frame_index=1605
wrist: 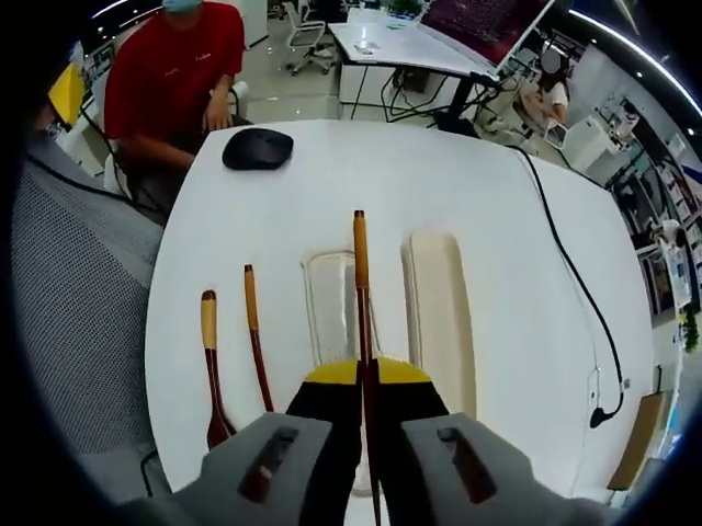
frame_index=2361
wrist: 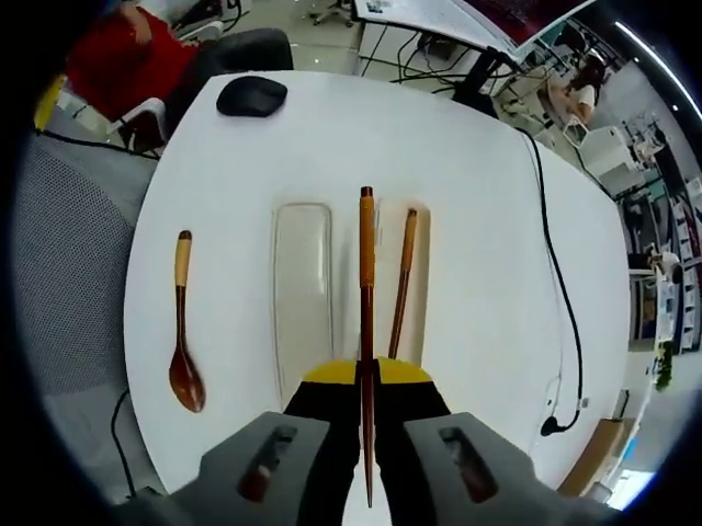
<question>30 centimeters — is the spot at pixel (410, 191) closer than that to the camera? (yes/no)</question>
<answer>Yes</answer>
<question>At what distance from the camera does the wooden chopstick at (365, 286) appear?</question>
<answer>12.2 centimeters</answer>
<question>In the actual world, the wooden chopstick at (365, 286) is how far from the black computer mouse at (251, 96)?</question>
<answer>26.1 centimeters</answer>
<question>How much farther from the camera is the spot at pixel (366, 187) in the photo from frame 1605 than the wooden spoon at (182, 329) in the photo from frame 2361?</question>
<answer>9.8 centimeters</answer>
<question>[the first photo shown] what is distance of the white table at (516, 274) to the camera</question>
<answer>23.8 centimeters</answer>
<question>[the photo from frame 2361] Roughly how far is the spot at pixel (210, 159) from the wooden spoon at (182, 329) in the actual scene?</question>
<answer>18.4 centimeters</answer>
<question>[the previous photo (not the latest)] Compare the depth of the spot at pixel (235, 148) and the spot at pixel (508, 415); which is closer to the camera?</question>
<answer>The spot at pixel (508, 415)</answer>
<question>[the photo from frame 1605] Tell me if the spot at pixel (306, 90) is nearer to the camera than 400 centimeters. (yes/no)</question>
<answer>Yes</answer>
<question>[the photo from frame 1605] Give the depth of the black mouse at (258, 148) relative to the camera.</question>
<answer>24.0 centimeters</answer>
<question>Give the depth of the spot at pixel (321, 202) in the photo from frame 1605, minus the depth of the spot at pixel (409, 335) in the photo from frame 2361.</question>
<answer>4.5 centimeters</answer>
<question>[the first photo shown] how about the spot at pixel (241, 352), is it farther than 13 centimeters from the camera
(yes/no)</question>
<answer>Yes</answer>
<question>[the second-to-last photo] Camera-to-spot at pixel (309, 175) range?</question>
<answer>25.9 centimeters</answer>
